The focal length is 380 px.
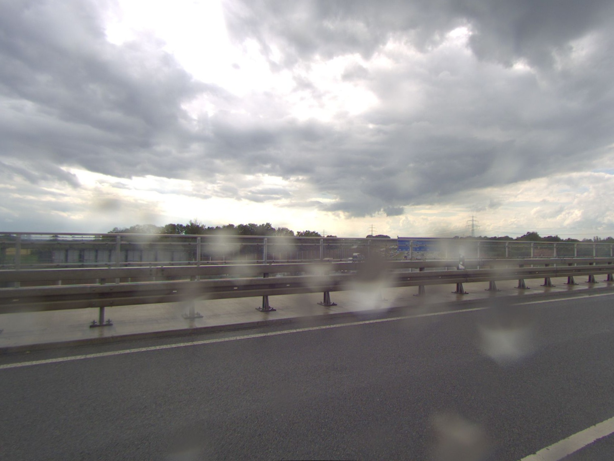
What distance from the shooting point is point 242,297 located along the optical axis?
793 centimetres

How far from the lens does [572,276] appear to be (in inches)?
531

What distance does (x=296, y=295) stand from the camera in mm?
8096

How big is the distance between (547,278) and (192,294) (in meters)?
10.8

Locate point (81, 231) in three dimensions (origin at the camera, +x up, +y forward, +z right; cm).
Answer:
(-2, 847, -495)

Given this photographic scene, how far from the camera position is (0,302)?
4985 millimetres

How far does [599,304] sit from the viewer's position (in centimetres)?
829

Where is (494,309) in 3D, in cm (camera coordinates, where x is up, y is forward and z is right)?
(-150, 739, 372)

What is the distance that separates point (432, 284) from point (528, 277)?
4.61 m

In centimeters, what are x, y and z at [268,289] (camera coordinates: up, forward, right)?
(-100, 675, -69)

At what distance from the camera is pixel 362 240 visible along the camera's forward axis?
12282 mm

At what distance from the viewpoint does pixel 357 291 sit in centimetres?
881

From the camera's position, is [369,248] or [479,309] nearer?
[479,309]

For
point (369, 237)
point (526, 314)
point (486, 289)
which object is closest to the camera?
point (526, 314)

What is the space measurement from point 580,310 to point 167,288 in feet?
26.1

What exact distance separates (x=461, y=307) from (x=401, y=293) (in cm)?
146

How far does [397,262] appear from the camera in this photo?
8.55 metres

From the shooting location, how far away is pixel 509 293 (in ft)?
30.7

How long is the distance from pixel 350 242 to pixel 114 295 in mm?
7505

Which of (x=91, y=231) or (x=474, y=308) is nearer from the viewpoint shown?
(x=474, y=308)

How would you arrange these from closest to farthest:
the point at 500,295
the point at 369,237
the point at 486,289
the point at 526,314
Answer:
the point at 526,314
the point at 500,295
the point at 486,289
the point at 369,237

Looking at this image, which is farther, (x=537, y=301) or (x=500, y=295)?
(x=500, y=295)

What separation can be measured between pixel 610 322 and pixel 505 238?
9880 mm
